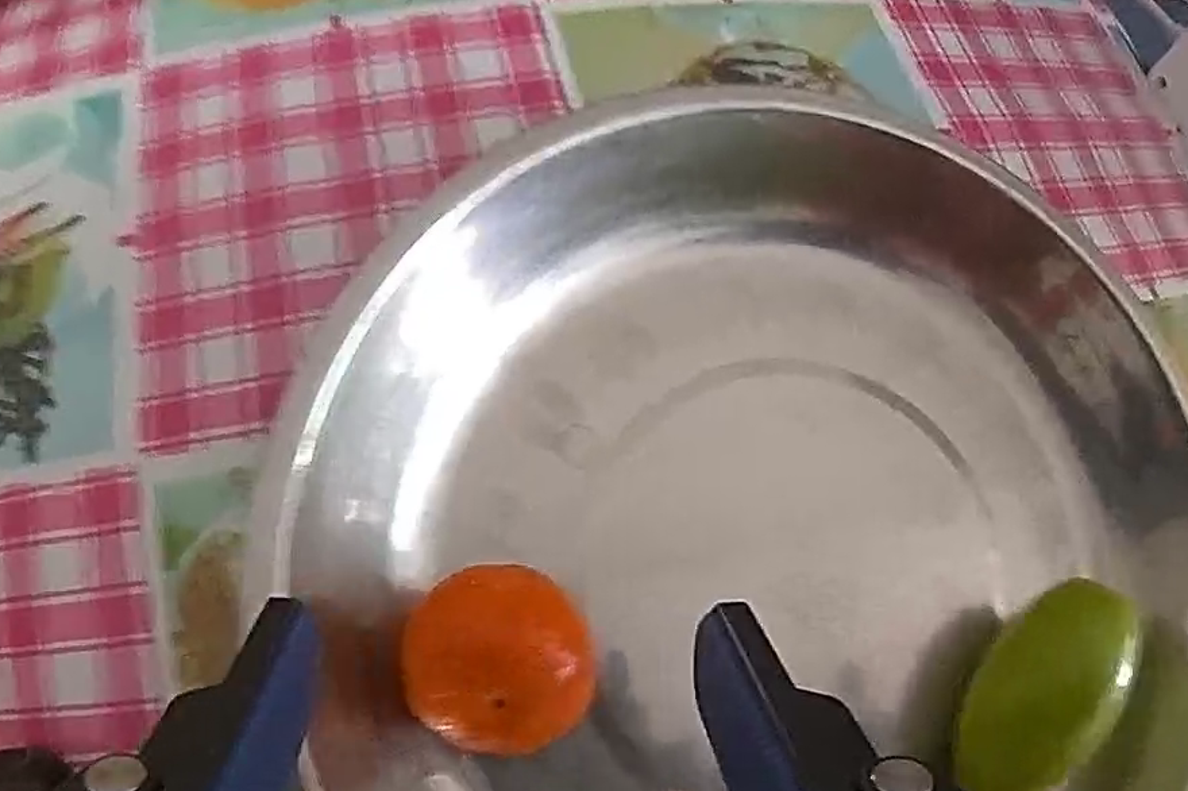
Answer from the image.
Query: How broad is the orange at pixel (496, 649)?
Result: 37 mm
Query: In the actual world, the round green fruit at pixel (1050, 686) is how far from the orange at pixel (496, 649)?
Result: 126 mm
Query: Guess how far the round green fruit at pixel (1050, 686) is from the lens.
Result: 148 mm
